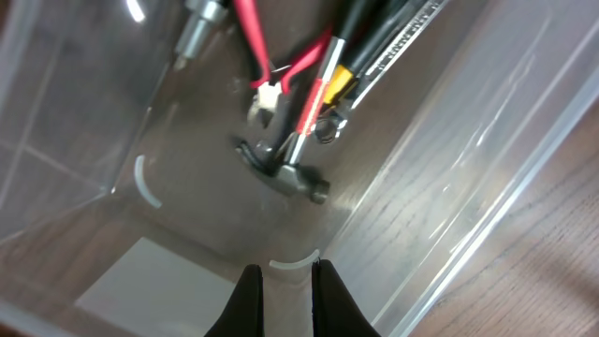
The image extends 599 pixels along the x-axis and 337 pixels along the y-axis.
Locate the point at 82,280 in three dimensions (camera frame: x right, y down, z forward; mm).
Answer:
(-170, 86, 233)

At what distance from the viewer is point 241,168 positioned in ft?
0.708

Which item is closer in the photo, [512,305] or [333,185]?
[333,185]

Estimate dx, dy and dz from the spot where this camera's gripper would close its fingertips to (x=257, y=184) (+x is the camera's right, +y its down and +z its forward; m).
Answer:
(-0.031, -0.022, 0.123)

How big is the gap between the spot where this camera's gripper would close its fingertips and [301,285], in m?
0.019

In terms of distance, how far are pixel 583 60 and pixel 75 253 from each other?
38.7 centimetres

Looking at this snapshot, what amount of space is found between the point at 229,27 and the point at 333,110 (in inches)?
3.37

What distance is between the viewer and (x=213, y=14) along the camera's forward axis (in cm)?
17.7

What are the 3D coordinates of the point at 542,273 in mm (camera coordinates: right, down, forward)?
(190, 83, 238)

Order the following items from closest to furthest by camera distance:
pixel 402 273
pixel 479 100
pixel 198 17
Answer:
pixel 198 17
pixel 479 100
pixel 402 273

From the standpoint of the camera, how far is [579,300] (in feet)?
0.798

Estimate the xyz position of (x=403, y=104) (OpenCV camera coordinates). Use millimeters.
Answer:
(69, -44, 206)

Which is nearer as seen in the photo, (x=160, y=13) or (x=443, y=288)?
(x=160, y=13)

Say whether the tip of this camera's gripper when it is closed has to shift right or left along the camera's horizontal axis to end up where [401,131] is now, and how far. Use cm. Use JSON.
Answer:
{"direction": "right", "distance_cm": 7.0}

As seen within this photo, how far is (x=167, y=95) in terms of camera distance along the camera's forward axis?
0.665 ft

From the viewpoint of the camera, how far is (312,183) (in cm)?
21.8

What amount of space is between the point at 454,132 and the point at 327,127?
3.50 inches

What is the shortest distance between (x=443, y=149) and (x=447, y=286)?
0.112 m

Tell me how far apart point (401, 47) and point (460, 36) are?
0.041 m

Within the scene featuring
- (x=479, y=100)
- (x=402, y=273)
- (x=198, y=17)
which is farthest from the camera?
(x=402, y=273)

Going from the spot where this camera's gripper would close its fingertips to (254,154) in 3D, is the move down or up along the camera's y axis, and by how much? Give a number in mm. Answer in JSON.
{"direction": "up", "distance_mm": 44}

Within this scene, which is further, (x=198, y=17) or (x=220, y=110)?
(x=220, y=110)

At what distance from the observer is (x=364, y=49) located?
0.617 feet

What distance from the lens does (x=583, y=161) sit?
0.217 metres

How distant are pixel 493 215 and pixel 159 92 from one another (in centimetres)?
25.5

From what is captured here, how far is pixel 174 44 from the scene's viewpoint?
0.194 m

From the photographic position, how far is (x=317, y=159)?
0.704ft
